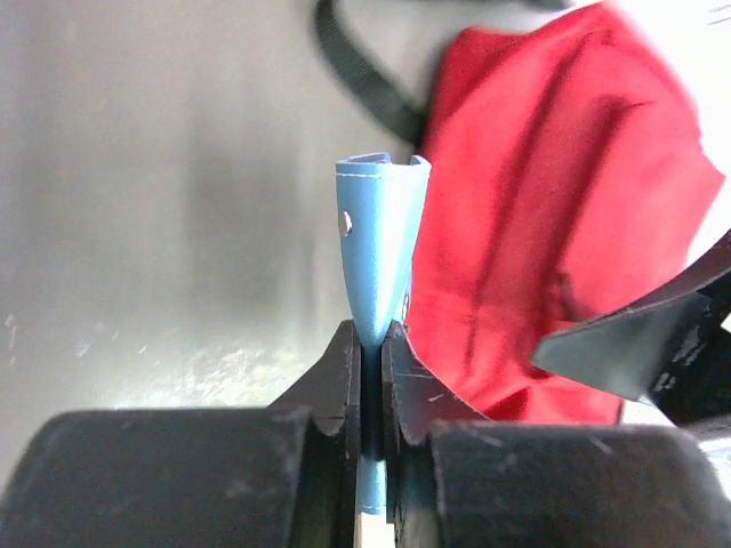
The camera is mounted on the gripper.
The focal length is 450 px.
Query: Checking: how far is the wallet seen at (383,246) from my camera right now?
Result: The camera is 0.117 metres from the wallet seen at (383,246).
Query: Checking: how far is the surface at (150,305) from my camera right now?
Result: The camera is 0.201 metres from the surface at (150,305).
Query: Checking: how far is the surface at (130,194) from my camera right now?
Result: The camera is 0.193 metres from the surface at (130,194).
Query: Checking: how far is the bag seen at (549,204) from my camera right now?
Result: The camera is 0.276 metres from the bag seen at (549,204).
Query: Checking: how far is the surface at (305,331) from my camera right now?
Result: The camera is 0.254 metres from the surface at (305,331).
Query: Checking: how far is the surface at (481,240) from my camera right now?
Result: The camera is 0.289 metres from the surface at (481,240).
